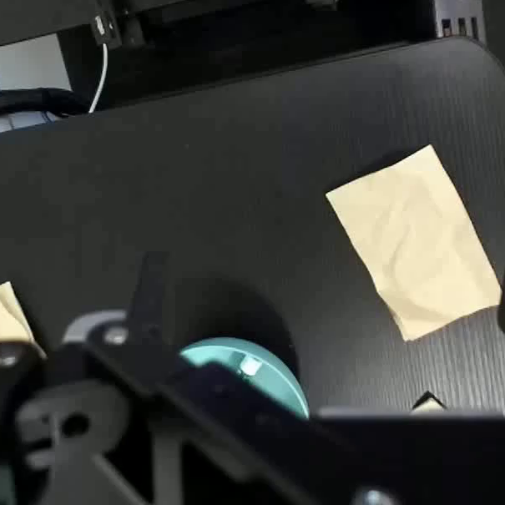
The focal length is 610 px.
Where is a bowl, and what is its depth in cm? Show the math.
Location: (281, 382)
Edges: (198, 341), (304, 392)
Apparent size = sqrt((304 - 198)^2 + (392 - 341)^2) = 118 px
True size: about 11.9 cm
Depth = focal length * true size / apparent size = 610 * 11.9 / 118 = 61.5 cm
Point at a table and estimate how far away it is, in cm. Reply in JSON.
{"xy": [83, 194], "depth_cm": 64.3}
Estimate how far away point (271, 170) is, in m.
0.604
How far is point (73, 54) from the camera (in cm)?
155.4
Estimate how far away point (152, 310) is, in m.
0.126
